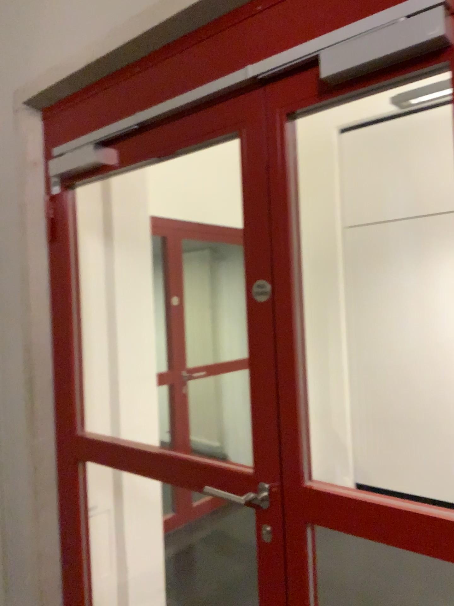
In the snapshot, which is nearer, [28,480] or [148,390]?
[28,480]

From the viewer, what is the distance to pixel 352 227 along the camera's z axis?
411 cm

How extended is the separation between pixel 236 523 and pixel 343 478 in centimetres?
120

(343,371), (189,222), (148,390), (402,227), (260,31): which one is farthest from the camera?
(343,371)

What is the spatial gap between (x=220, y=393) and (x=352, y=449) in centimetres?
127

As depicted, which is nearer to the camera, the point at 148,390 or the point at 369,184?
the point at 148,390

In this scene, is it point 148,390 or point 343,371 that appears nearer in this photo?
point 148,390

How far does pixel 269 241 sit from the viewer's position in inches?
54.1

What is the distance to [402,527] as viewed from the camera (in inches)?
44.3

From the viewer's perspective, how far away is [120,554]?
8.03ft

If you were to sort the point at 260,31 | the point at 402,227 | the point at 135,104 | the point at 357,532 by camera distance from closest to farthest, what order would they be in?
the point at 357,532
the point at 260,31
the point at 135,104
the point at 402,227

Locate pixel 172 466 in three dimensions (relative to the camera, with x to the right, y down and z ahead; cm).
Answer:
(-17, 53, 159)

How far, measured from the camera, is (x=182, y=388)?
3.05 metres

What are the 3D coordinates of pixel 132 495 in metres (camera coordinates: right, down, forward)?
(-0.46, 0.97, 2.48)

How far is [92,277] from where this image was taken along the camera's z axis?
2.42 metres

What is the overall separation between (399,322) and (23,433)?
9.18ft

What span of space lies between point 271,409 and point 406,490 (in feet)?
9.85

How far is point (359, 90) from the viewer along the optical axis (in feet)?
3.90

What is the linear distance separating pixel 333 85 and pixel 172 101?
21.2 inches

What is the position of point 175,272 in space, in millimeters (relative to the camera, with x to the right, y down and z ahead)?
(-313, -148, 3117)

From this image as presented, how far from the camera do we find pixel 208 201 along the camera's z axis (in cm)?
406

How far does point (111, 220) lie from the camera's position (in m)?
2.48

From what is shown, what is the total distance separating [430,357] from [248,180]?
111 inches
